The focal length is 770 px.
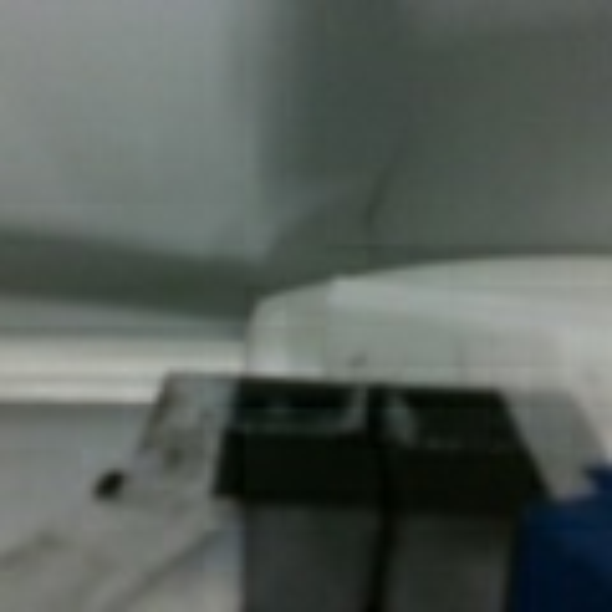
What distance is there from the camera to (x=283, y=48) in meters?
0.070

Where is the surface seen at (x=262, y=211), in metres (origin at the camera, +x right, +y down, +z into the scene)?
(-0.007, -0.012, 0.077)

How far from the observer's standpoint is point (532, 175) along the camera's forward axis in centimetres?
7.5

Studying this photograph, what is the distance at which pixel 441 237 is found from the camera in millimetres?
78

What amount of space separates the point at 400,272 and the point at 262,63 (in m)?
0.023

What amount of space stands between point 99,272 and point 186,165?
15 mm

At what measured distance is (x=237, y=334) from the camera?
82 millimetres

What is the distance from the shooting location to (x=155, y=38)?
6.9 centimetres

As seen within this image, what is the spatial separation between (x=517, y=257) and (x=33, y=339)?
0.048 meters

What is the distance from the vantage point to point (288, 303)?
0.258 feet

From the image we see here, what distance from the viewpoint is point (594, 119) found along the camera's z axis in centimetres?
7.3

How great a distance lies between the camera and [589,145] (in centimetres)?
7.4

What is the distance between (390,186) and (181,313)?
2.6 cm

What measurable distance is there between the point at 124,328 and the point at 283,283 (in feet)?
0.058

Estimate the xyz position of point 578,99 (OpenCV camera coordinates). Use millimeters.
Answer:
(23, -21, 72)

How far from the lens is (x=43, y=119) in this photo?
73 millimetres

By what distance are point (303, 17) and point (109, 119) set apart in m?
0.020

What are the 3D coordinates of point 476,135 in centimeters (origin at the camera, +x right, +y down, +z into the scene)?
(1.4, -1.8, 7.3)
